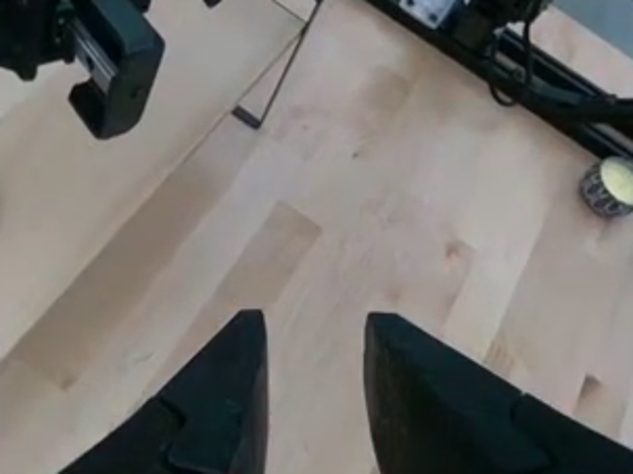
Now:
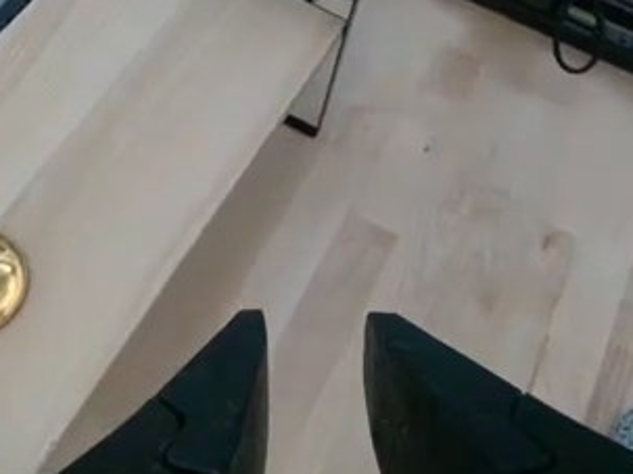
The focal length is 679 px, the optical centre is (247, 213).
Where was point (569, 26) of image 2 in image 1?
[491, 66]
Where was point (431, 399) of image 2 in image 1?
on the gripper
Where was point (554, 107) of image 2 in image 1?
[469, 135]
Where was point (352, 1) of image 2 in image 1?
[315, 2]
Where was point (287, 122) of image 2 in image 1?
[234, 112]
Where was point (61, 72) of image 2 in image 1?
hidden
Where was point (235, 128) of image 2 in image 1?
[196, 100]
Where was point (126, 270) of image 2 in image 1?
[84, 212]
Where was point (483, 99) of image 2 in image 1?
[410, 118]
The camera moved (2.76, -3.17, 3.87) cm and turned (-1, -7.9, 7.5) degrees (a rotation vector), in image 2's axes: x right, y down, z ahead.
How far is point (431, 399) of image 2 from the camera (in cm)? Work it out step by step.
In image 1: it moves with the camera, so can't triangulate
Estimated depth ≈ 7.5 cm
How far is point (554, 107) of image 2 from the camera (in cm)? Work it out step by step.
In image 1: (469, 135)
Lens distortion: small
Corrected for the turn = (469, 135) rotated by (1, 7.9, -7.5) degrees = (565, 82)
Shift in y = 82 - 107 = -25 px
Pixels from centre = 82 - 213 = -131 px
Depth = (focal length × move down - pixels from centre × move ahead) / shift = (679 × (-3.17) - (-131) × 3.87) / (-25) = (-2152.43 - (-506.97)) / (-25) = -1645.46 / (-25) = 65.8 cm
